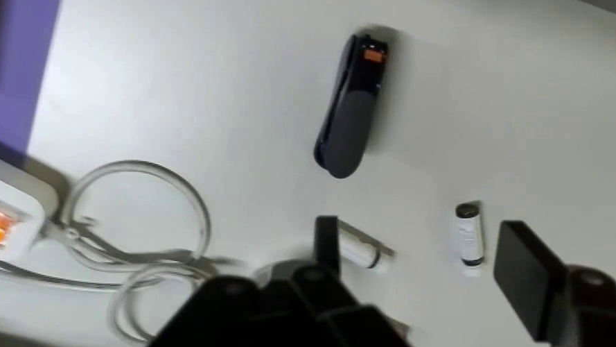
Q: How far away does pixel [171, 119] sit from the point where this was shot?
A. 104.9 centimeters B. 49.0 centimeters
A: B
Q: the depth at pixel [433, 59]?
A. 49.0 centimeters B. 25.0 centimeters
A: A
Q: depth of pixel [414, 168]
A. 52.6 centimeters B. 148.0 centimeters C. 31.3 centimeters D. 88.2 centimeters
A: A
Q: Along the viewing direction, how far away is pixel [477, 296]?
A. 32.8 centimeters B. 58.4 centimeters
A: B
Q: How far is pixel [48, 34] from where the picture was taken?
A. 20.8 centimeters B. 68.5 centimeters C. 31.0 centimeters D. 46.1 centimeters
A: D
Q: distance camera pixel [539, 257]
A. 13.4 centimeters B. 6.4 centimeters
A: A
